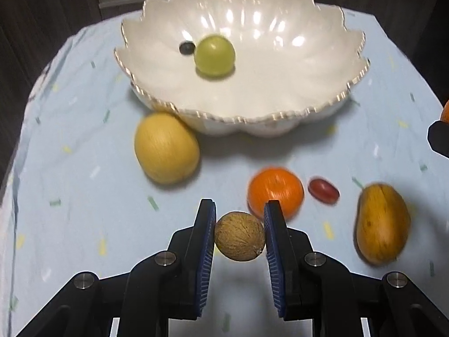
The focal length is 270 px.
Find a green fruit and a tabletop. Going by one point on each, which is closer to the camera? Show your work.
Green fruit: pixel (216, 55), depth ≈ 29.0 cm
Tabletop: pixel (74, 148), depth ≈ 25.1 cm
Compare the depths: 25.1 < 29.0
Closer: tabletop
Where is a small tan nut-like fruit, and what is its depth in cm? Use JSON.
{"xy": [240, 236], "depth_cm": 10.6}
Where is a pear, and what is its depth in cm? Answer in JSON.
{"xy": [167, 147], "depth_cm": 20.7}
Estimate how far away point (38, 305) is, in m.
0.151
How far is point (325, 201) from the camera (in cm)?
23.1
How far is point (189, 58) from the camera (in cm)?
33.6
